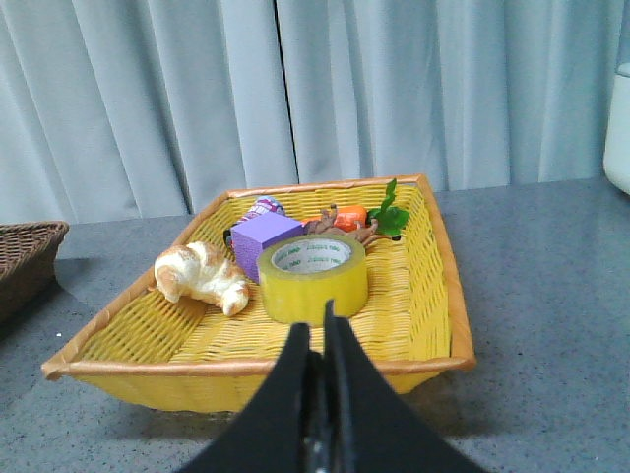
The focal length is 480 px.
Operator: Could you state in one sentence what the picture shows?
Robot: The picture shows a dark gripper in front of a yellow basket of assorted small items on a grey surface, with a pale curtain behind it.
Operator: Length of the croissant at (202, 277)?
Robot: Roughly 0.094m.
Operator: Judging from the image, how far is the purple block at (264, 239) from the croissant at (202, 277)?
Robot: Roughly 0.076m.
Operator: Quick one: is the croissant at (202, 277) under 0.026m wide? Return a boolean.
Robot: False
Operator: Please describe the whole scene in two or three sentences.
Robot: A yellow basket with a tan rim rests on a speckled dark grey surface and holds a roll of tape, a purple block, a croissant-shaped item, and several other small objects, including something orange and some green leaves. Part of a dark brown woven item is visible at the left edge, and part of a white object appears at the right edge. A pale grey curtain hangs in the background, and dark gripper fingers extend into the view from below.
